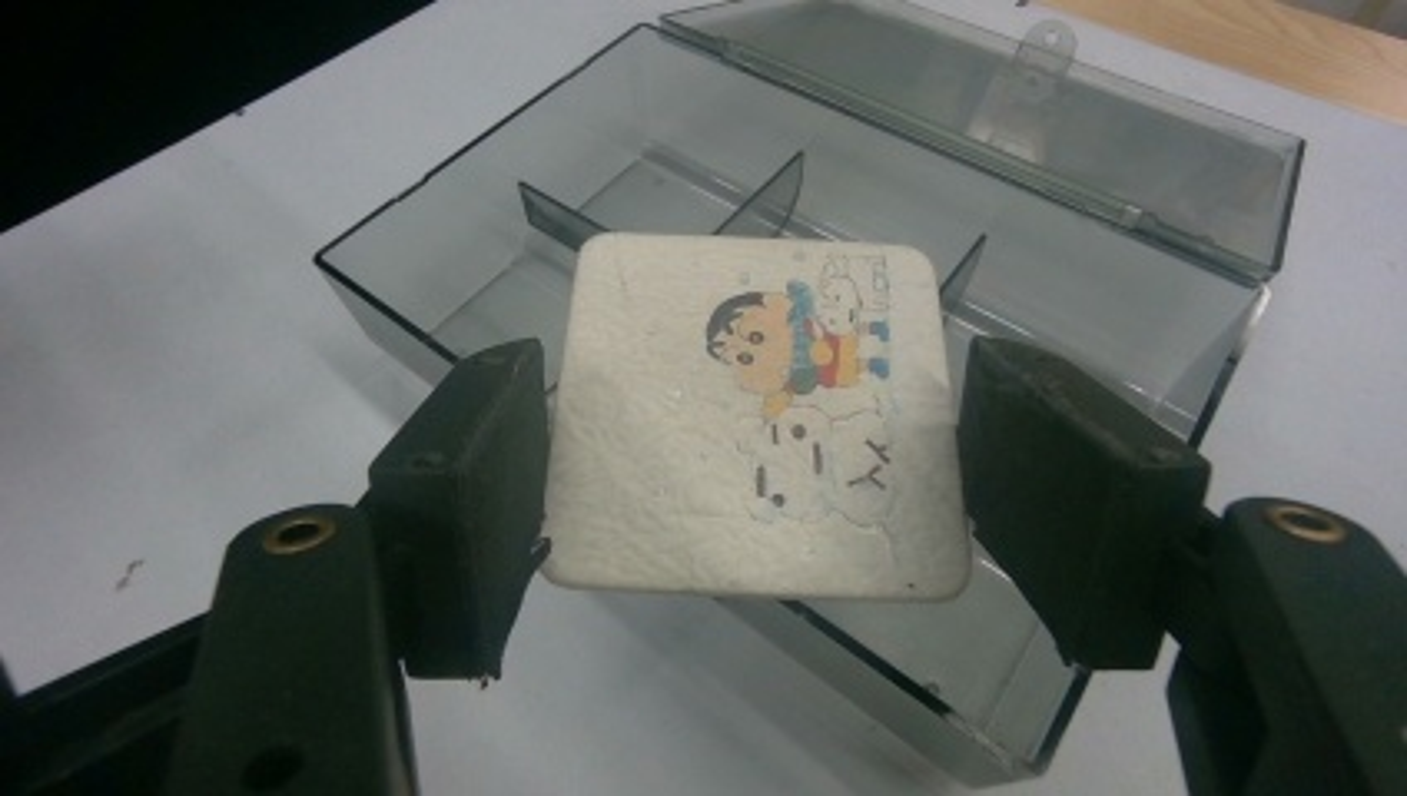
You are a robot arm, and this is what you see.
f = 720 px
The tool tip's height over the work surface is 6.8 cm.
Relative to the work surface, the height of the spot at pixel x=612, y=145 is 1.5 cm.
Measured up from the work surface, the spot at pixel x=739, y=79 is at 3.9 cm.
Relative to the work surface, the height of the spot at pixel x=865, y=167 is 2.9 cm.
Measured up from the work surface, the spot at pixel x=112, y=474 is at 0.0 cm.
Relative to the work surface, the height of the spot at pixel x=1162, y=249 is 4.3 cm.
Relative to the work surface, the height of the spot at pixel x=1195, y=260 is 4.4 cm.
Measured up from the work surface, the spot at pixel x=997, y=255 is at 2.1 cm.
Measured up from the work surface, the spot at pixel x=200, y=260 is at 0.0 cm.
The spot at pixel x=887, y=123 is 4.4 cm above the work surface.
